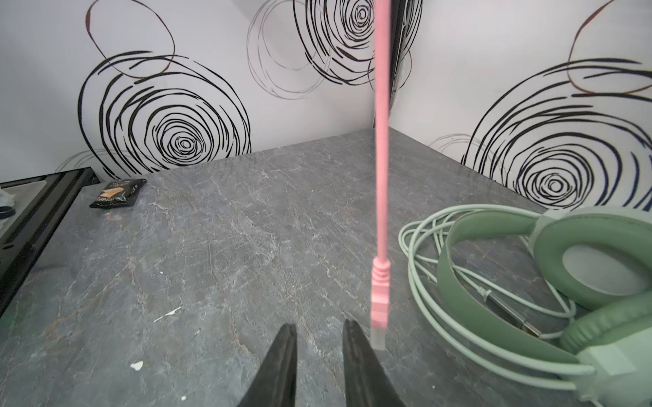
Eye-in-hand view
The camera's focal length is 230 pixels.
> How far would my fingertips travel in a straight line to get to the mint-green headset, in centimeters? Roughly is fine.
About 29 centimeters straight-line.
